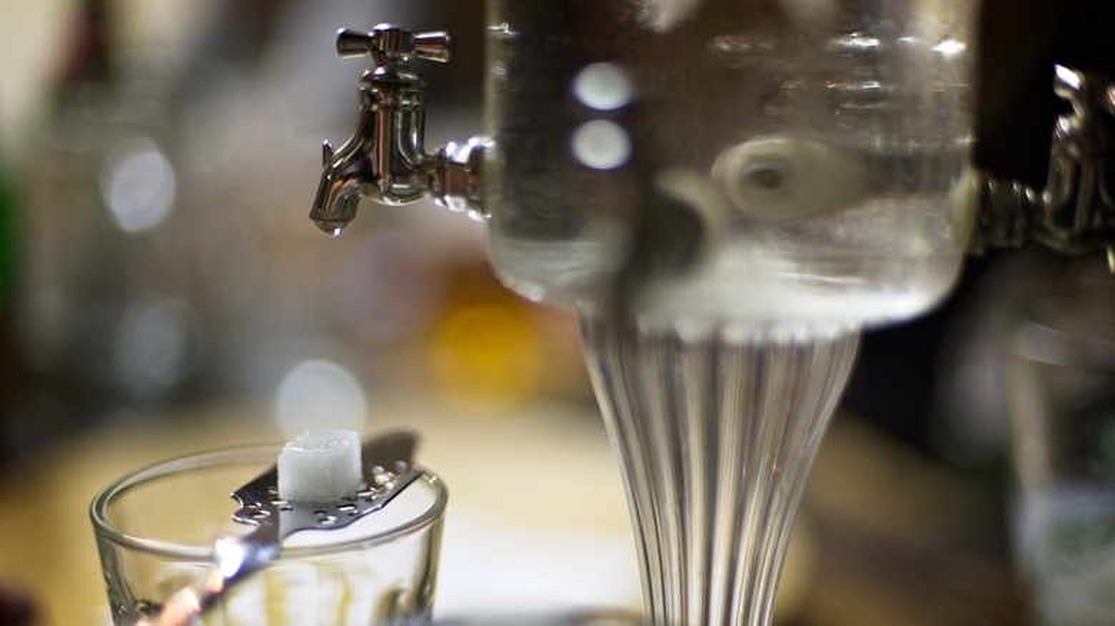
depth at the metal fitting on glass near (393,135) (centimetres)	39
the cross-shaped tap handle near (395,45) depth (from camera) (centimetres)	39
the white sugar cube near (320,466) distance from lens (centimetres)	39
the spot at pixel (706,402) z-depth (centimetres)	40
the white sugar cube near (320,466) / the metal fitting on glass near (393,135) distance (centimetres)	8
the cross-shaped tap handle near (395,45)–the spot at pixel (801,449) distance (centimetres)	13
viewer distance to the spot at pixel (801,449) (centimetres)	40
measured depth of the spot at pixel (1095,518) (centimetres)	58
